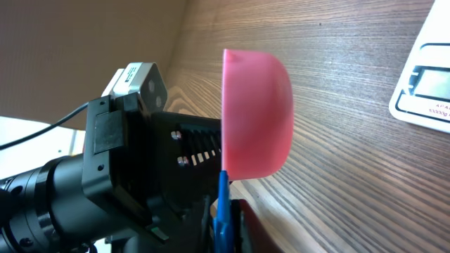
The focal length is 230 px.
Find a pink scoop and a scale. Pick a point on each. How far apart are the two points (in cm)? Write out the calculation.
Pink scoop: pixel (256, 88), depth ≈ 11.1 cm
Scale: pixel (419, 105), depth ≈ 18.0 cm
Gap in the image plane ≈ 14.0 cm
Depth gap = 18.0 − 11.1 = 6.9 cm
Straight-line distance = √(gap in the image plane² + depth gap²) = √(14.0² + 6.9²) = 15.6 cm
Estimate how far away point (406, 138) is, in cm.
19.7
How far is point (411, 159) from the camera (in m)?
0.19
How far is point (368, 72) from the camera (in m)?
0.23
